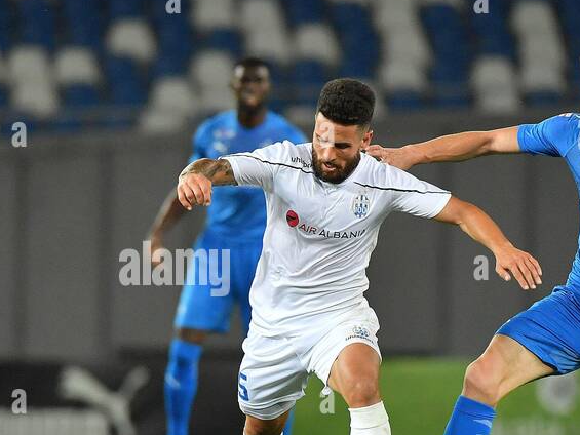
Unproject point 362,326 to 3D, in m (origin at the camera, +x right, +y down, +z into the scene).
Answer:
(0.33, 0.49, 7.38)

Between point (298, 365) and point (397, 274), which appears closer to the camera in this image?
point (298, 365)

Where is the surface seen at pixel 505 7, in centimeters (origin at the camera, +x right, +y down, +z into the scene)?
(285, -277, 2223)

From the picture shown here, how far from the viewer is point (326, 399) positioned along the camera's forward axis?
15378 mm

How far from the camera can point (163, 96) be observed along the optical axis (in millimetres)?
20319

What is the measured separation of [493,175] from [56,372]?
6.15 meters

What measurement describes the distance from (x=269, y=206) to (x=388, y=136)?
1173 centimetres

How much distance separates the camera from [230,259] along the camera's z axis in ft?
39.4

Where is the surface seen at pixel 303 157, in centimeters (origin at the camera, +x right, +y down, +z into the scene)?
(6, -27, 746)

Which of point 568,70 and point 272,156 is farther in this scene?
point 568,70

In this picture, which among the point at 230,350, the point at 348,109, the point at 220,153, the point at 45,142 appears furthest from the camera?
the point at 45,142

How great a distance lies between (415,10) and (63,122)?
5389 mm

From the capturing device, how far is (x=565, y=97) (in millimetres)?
19422

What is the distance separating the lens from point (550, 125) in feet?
24.4

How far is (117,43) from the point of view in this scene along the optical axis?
2104 centimetres

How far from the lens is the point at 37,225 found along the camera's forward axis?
19.4 meters

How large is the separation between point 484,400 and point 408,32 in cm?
1491

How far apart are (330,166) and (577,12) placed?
15553 mm

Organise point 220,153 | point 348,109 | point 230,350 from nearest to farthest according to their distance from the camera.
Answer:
point 348,109 < point 220,153 < point 230,350

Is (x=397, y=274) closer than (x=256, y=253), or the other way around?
(x=256, y=253)

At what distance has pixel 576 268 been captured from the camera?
7471mm

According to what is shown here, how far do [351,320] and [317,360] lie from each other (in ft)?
0.82

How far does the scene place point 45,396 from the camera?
16089 millimetres
